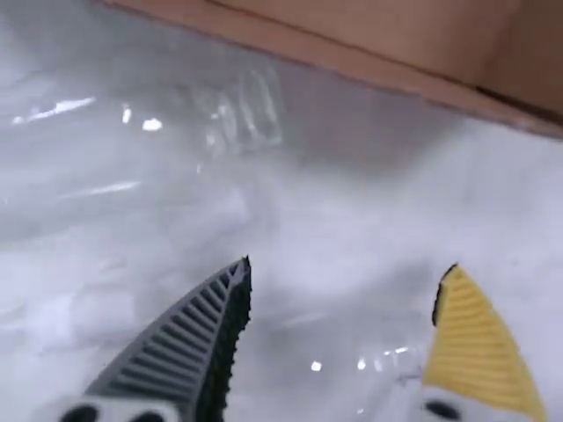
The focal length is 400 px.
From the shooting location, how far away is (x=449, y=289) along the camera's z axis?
109 millimetres

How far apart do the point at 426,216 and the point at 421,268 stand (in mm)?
19

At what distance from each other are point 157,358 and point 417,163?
0.09 m

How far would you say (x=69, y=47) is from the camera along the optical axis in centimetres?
13.0

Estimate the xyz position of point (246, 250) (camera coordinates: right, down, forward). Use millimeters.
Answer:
(-13, 14, 147)

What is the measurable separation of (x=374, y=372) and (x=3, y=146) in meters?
0.17

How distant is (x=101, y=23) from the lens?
0.12 m

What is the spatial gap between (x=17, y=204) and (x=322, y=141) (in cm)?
12.1

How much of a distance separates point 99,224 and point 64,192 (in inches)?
0.68

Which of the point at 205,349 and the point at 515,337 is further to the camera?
the point at 515,337

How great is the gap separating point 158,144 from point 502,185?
0.11m

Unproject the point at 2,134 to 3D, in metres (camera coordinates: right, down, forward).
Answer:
(-0.103, -0.029, 0.146)

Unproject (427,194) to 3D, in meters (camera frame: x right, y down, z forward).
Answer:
(0.047, -0.006, 0.128)

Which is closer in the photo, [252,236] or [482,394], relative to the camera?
[482,394]

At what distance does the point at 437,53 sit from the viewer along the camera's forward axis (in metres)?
0.11

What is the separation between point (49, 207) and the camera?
15.5 cm

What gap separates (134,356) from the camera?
8.8cm

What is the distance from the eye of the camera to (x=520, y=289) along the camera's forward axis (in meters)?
0.14

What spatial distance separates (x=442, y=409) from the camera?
0.07 m

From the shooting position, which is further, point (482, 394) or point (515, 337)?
point (515, 337)

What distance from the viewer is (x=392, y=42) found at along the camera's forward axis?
113 mm
